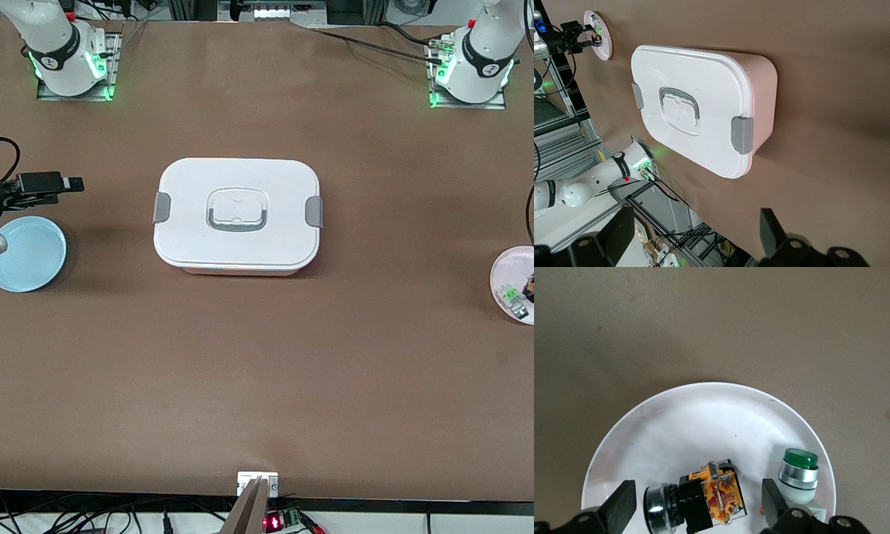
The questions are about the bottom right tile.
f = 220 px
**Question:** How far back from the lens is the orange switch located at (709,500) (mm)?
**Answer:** 139 mm.

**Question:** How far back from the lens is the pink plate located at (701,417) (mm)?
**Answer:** 166 mm.

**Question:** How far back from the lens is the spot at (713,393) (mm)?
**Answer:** 159 mm.

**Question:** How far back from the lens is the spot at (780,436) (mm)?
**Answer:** 171 mm.

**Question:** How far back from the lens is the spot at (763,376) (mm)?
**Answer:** 170 mm.

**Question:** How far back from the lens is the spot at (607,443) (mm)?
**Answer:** 148 mm.

